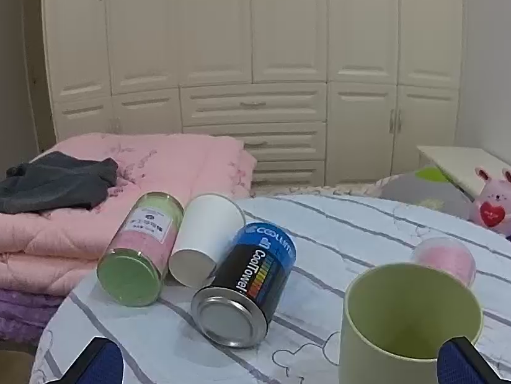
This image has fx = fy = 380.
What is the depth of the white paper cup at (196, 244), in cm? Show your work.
Real size ~ 10.3 cm
Opposite edges: (175, 279), (226, 197)
Size in the image = sqrt((226 - 175)**2 + (279 - 197)**2) = 97 px
Distance = focal length * real size / size in the image = 380 * 10.3 / 97 = 40.4 cm
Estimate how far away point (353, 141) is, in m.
2.075
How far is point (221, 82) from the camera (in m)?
1.903
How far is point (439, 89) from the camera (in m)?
1.938
